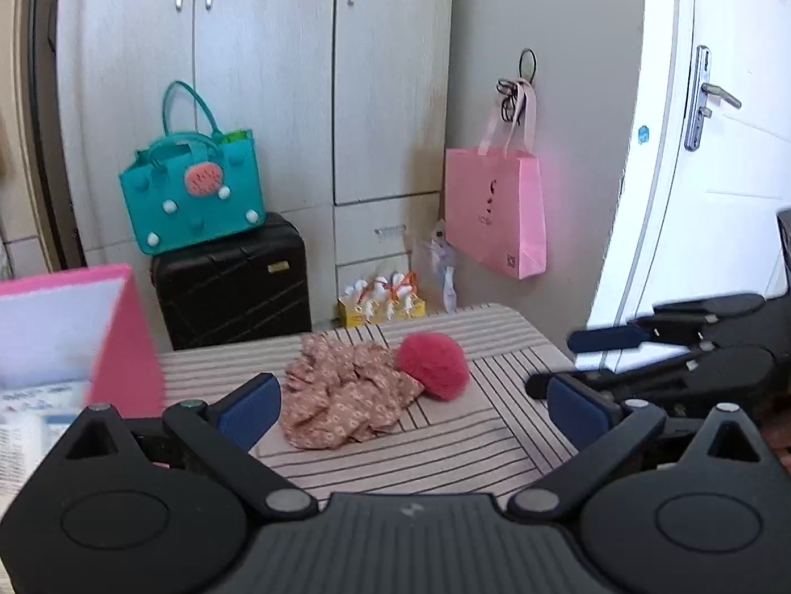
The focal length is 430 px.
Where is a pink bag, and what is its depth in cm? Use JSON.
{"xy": [493, 194], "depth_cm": 93.2}
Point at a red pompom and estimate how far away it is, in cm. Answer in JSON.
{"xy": [430, 358], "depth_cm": 31.4}
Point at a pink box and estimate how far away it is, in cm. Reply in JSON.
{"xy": [74, 325], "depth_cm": 25.5}
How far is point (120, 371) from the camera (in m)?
0.200
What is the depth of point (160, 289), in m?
0.781
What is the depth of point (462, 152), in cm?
100.3
